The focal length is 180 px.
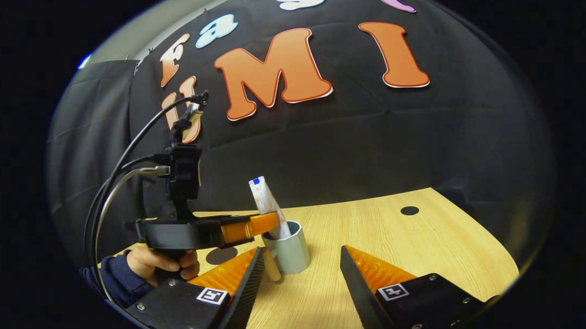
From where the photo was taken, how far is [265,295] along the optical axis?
20.9 centimetres

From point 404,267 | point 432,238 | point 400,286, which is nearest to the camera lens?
point 400,286

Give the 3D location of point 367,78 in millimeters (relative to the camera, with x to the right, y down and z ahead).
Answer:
(214, -291, 414)

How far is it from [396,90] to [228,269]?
22.49 inches

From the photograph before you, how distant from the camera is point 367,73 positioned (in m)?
0.41

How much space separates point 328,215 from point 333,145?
239 millimetres

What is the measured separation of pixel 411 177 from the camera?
1.527 ft

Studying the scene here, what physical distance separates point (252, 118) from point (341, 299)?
59.2 centimetres

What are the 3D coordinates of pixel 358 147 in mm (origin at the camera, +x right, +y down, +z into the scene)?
(196, -59, 492)

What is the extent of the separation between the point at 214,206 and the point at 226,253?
1.486 feet

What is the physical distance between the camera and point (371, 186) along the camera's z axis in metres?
0.52

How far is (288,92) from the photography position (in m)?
0.49

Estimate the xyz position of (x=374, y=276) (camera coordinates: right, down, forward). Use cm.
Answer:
(5.1, 7.9, 7.9)

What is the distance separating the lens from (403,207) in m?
0.40

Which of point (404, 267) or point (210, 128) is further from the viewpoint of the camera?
point (210, 128)

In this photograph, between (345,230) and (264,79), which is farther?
(264,79)

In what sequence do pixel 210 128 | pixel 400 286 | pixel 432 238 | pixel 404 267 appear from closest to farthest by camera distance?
pixel 400 286 < pixel 404 267 < pixel 432 238 < pixel 210 128

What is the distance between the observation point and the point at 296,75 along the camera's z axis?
0.47 meters

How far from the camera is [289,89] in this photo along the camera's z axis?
48.9 cm

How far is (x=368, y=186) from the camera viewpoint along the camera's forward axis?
520mm

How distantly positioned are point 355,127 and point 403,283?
1.567 ft

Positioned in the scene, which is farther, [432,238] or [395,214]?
[395,214]

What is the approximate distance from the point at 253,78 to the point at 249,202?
21.19 inches
